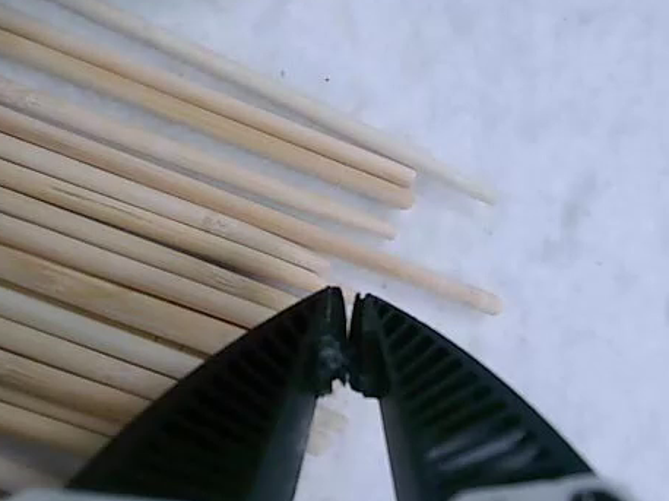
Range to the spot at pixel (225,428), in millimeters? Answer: Close to 95 mm.
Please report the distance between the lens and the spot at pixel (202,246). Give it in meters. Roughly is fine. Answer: About 0.16 m.
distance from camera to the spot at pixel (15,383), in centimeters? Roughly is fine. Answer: Depth: 15 cm.
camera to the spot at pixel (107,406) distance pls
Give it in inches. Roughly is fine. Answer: The depth is 6 in.
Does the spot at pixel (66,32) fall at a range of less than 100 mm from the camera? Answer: nope
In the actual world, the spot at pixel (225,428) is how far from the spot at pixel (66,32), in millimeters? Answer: Somewhere around 117 mm.
